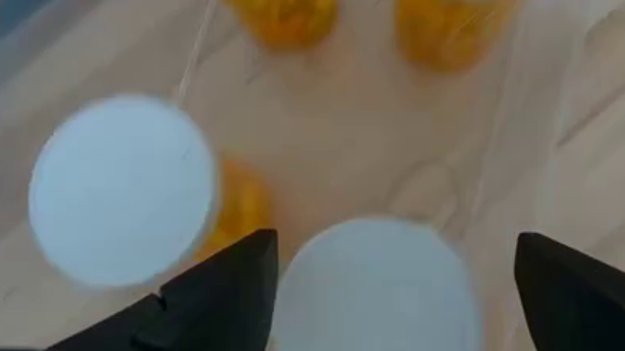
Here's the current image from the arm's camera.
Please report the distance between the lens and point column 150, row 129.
Approx. 12.2 cm.

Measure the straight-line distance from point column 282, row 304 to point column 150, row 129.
Approx. 5.1 cm.

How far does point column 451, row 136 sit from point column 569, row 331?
Approx. 10.7 cm.

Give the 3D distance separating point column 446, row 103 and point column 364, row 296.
Approx. 9.6 cm.

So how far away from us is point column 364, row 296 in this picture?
Approx. 11.2 cm.

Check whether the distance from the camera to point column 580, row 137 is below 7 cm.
No.

